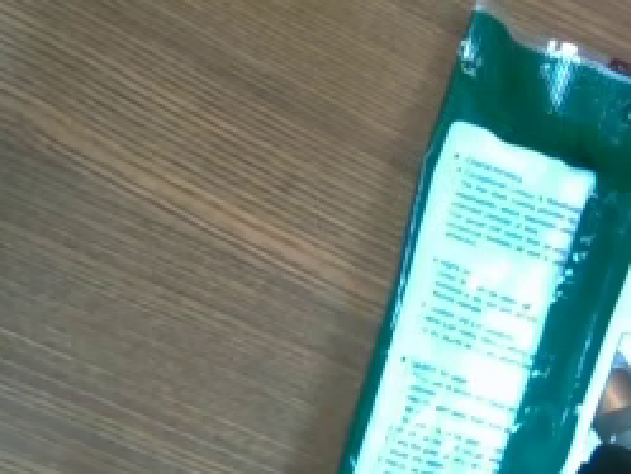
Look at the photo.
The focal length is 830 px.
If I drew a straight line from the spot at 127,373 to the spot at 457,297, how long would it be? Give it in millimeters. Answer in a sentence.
The real-world distance between the spot at 127,373 and the spot at 457,297 is approximately 109 mm.
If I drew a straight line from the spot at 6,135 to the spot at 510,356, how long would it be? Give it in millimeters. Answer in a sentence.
The real-world distance between the spot at 6,135 and the spot at 510,356 is approximately 178 mm.
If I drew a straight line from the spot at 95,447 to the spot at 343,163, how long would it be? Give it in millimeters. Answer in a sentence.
The real-world distance between the spot at 95,447 and the spot at 343,163 is approximately 123 mm.
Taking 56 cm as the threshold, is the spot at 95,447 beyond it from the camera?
No
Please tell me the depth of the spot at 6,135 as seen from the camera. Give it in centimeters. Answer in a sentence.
From where the picture was taken, the spot at 6,135 is about 24.8 cm away.
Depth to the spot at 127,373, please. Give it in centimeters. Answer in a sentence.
In this image, the depth of the spot at 127,373 is roughly 25.8 cm.
